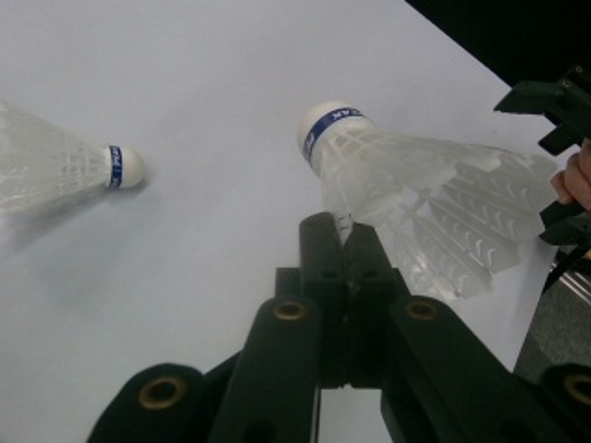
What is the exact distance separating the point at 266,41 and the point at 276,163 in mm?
128

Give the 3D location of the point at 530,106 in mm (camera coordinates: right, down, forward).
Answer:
(165, -81, 279)

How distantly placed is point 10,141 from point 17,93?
0.094 metres

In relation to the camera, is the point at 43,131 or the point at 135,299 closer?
the point at 43,131

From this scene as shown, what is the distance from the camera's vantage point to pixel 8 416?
198 millimetres

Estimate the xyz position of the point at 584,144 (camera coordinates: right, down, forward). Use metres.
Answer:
(0.210, -0.056, 0.289)

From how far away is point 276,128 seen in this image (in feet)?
1.069

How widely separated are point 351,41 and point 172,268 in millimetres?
289

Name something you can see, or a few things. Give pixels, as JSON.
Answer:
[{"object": "white shuttlecock", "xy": [420, 200]}]

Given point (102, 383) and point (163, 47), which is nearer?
point (102, 383)

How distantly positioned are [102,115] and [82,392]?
18.0cm

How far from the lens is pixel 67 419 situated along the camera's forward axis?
0.205 metres

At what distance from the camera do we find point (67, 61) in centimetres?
28.7

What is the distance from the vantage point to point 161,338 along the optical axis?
0.235 metres

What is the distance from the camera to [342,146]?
0.121 metres

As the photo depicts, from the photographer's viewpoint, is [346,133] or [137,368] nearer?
[346,133]

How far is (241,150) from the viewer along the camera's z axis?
30.6cm

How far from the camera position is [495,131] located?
413 mm
